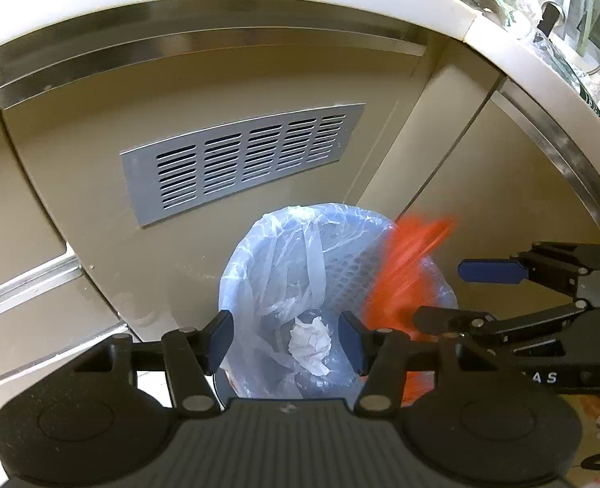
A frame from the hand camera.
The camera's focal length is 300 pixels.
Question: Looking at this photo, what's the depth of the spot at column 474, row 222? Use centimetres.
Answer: around 33.1 centimetres

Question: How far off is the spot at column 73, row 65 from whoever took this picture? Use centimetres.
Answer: around 9.7 centimetres

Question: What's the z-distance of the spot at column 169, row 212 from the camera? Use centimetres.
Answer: around 24.2 centimetres

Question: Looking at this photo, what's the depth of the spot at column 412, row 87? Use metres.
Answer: around 0.295 metres

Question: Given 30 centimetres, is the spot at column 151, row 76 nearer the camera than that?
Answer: yes

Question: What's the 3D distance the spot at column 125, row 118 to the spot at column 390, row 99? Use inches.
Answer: around 10.4 inches

